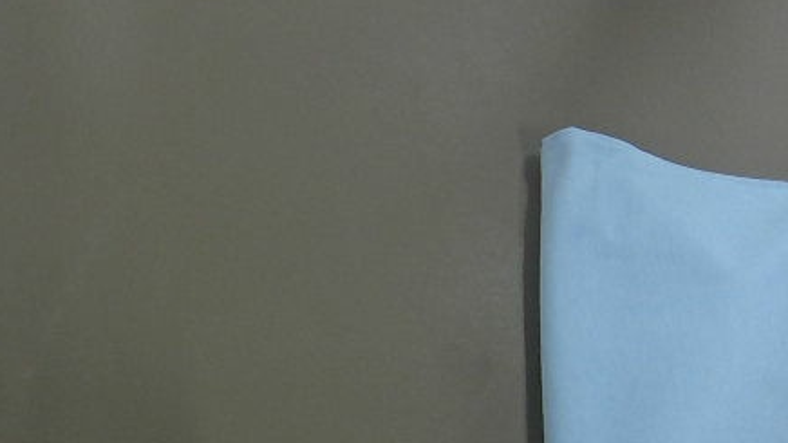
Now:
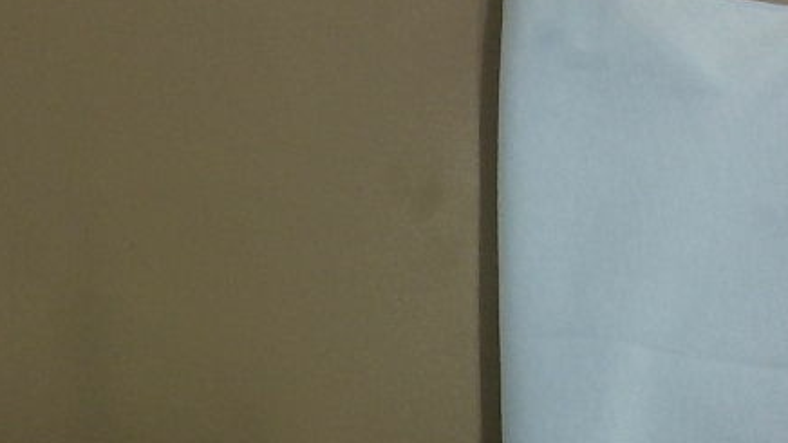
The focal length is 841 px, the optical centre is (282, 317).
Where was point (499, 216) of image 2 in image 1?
[544, 390]
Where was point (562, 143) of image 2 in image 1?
[596, 324]
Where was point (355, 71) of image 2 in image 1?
[417, 265]
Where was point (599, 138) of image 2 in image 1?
[628, 317]
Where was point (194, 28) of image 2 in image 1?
[282, 233]
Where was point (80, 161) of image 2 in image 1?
[193, 354]
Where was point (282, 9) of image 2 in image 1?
[355, 213]
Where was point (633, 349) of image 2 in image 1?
out of view
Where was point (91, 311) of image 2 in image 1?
out of view
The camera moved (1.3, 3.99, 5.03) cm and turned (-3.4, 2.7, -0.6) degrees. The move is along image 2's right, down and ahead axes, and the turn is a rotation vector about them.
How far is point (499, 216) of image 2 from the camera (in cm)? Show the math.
In image 1: (544, 390)
Lens distortion: small
Corrected for the turn = (544, 390) rotated by (3.4, -2.7, 0.6) degrees = (500, 342)
Disparity in y = 342 - 216 = 126 px
Pixels from centre = 342 - 317 = 25 px
Depth = (focal length · move down - pixels from centre · move ahead) / disparity = (841 · 3.99 - 25 · 5.03) / 126 = (3355.59 - 125.75) / 126 = 3229.84 / 126 = 25.6 cm
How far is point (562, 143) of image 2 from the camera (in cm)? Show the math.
In image 1: (596, 324)
Lens distortion: small
Corrected for the turn = (596, 324) rotated by (3.4, -2.7, 0.6) degrees = (552, 277)
Disparity in y = 277 - 143 = 134 px
Pixels from centre = 277 - 317 = -40 px
Depth = (focal length · move down - pixels from centre · move ahead) / disparity = (841 · 3.99 - (-40) · 5.03) / 134 = (3355.59 - (-201.2)) / 134 = 3556.79 / 134 = 26.5 cm
